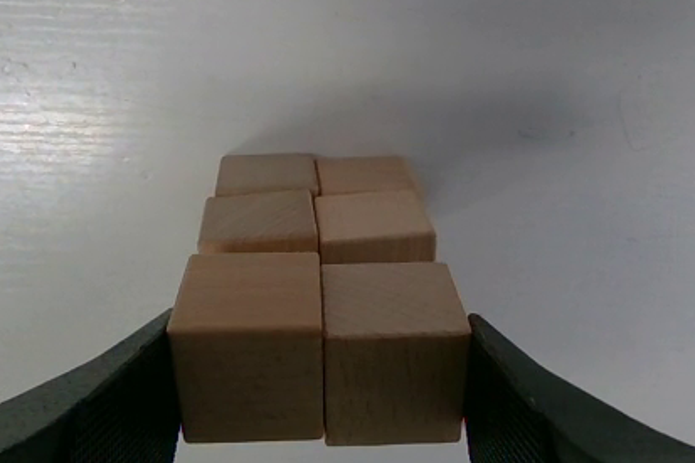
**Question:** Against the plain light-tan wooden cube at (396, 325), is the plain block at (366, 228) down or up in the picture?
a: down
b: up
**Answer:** b

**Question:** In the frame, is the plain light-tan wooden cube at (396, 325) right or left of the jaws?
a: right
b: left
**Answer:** a

